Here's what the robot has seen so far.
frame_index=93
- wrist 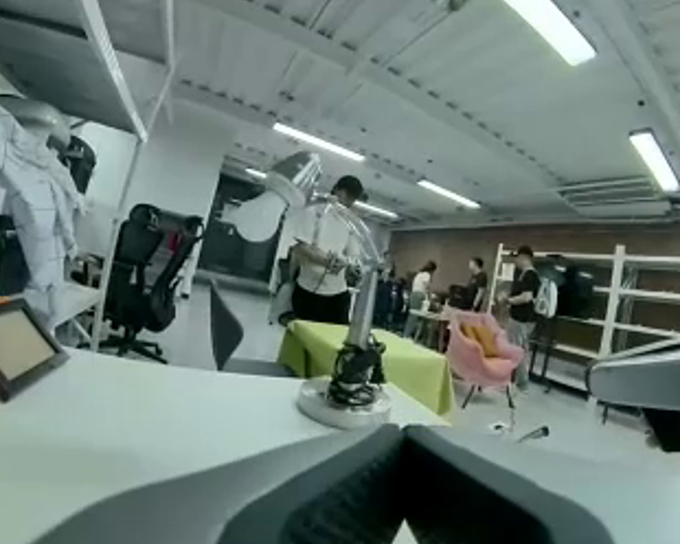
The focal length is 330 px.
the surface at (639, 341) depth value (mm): 3103
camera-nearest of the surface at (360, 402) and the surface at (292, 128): surface at (360, 402)
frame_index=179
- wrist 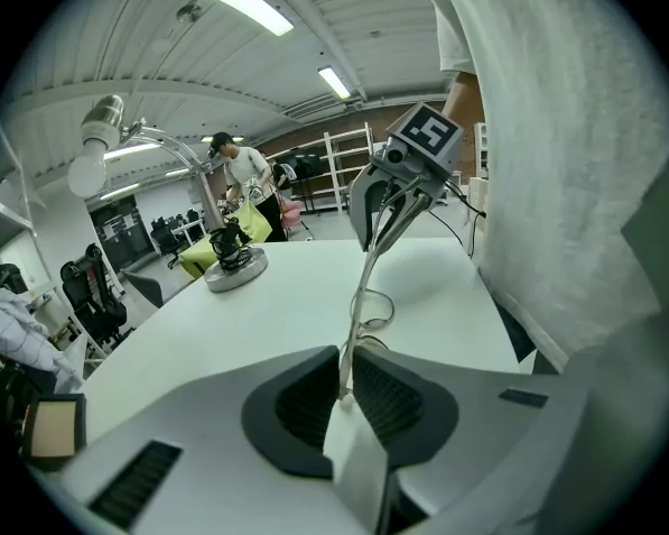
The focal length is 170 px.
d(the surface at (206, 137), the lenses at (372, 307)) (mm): 5078
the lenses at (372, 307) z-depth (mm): 210
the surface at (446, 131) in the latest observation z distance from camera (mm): 138
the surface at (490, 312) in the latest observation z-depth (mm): 153
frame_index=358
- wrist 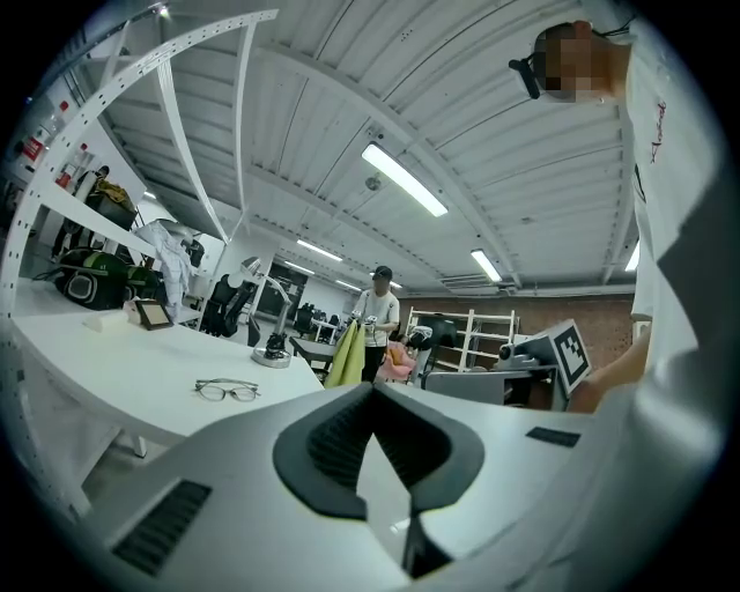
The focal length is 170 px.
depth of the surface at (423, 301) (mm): 5366
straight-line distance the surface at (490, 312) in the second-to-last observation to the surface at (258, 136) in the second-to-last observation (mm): 5942
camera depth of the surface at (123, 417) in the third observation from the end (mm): 345
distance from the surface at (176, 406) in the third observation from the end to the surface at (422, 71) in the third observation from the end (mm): 3149
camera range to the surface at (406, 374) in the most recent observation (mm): 2958
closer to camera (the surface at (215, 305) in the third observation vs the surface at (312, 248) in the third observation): surface at (215, 305) in the third observation
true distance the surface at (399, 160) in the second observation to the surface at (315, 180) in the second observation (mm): 4685
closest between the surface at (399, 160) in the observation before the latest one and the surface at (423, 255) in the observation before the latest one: surface at (399, 160) in the observation before the latest one
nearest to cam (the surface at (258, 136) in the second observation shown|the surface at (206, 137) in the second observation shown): surface at (206, 137) in the second observation shown
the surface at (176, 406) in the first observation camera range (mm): 409
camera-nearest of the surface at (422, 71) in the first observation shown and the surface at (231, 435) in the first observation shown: surface at (231, 435) in the first observation shown
